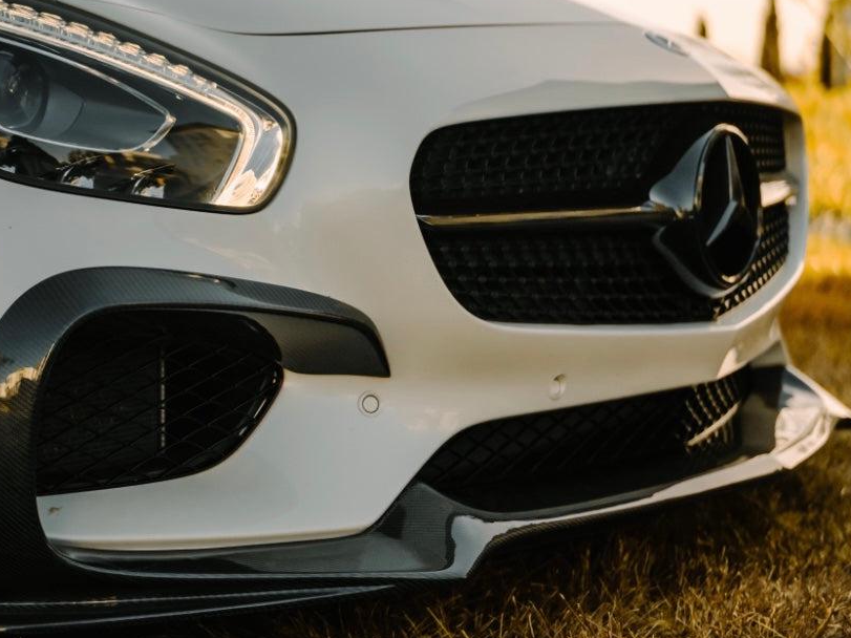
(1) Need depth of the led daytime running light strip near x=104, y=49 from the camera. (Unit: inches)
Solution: 76.8 inches
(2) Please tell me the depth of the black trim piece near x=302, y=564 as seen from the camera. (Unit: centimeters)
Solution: 189.5 centimeters
